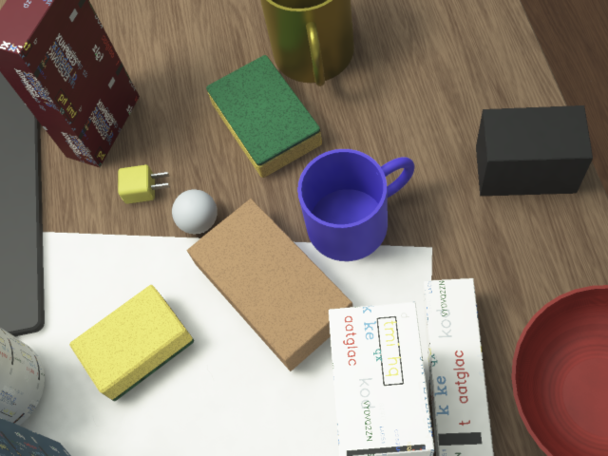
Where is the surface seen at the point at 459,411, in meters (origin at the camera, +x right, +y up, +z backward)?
(0.126, -0.149, -0.611)

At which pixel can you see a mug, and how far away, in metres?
(349,200), 0.740 metres

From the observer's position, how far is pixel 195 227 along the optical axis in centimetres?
71.8

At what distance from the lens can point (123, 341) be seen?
670 millimetres

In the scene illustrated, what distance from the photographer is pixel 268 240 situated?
694 mm

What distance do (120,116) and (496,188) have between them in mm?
391

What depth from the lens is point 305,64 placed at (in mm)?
780

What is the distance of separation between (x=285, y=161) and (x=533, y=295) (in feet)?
0.890

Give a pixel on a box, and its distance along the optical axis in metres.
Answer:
[64,72], 0.687 metres

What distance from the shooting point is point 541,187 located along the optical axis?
0.712 m

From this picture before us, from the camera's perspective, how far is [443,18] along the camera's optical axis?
32.55 inches

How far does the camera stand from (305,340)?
2.135 ft

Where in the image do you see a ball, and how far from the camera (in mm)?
[194,211], 712 mm

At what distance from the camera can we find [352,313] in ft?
1.756

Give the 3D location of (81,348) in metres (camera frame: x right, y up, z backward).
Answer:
(-0.195, -0.105, -0.672)
